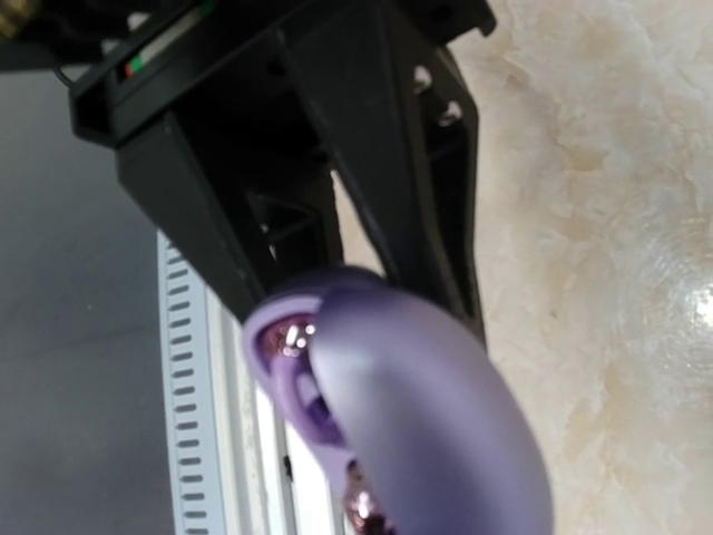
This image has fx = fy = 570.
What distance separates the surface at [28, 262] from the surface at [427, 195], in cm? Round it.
45 centimetres

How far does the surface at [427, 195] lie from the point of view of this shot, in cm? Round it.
10 centimetres

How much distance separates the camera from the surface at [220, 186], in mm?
115 millimetres

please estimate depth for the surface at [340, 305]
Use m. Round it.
0.08 metres

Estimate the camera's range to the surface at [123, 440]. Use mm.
358 millimetres

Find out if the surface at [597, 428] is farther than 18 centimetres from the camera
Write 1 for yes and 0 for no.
1

